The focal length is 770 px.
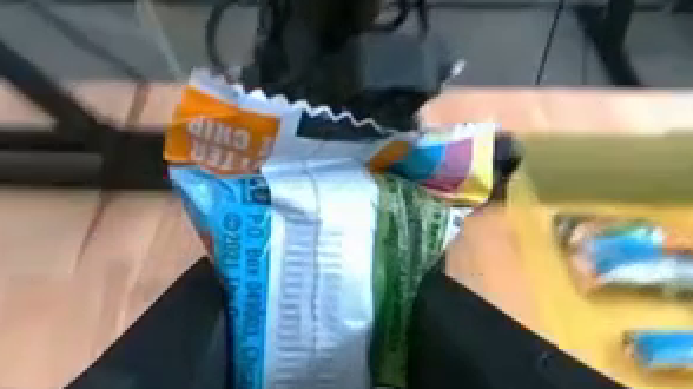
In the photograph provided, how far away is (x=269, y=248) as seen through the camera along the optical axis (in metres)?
0.08

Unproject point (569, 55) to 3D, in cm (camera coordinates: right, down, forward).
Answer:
(70.3, -45.2, 257.8)

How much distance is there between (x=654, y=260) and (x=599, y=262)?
4.0 cm

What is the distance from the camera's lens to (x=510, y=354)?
0.08 meters

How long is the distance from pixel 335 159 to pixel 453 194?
0.049 feet

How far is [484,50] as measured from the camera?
8.456 ft

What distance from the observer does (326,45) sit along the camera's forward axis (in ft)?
1.46

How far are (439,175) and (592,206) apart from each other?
61.0 cm

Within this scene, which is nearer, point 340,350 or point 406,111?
point 340,350

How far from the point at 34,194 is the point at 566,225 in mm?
451

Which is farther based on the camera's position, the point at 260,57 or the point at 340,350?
the point at 260,57

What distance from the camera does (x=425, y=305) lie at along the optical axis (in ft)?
0.29

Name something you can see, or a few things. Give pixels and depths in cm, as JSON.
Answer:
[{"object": "silvery-blue granola bar", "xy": [305, 281], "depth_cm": 8.5}]

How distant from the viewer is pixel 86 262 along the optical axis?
1.930ft

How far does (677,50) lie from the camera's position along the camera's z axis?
2758 mm

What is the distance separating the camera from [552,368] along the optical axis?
0.241ft

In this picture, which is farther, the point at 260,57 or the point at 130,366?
the point at 260,57

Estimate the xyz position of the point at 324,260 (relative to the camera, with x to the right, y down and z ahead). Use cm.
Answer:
(-0.3, 0.7, 8.5)
